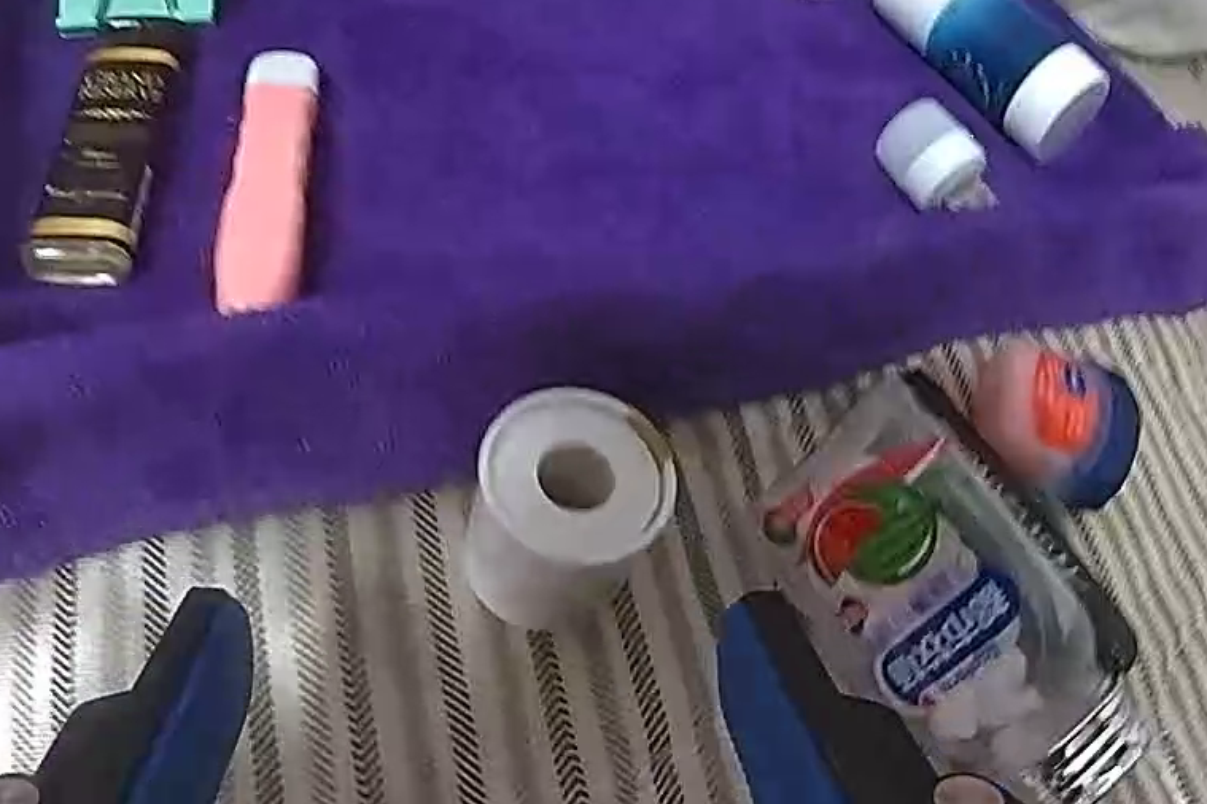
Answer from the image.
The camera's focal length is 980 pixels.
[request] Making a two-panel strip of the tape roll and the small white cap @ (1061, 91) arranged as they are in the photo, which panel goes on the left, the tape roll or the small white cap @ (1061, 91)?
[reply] The tape roll
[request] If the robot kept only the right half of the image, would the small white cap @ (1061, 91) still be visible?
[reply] Yes
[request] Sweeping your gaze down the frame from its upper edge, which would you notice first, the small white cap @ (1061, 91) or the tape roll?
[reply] The small white cap
